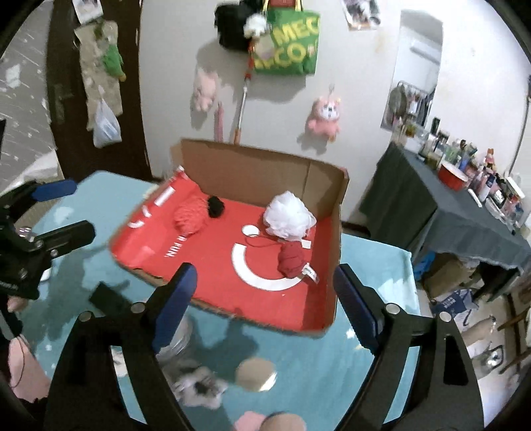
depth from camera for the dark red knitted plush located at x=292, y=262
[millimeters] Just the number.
317
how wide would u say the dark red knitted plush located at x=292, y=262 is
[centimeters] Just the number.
4.3
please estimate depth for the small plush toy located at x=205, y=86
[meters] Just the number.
1.027
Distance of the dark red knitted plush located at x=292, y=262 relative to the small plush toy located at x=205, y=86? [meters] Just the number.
1.162
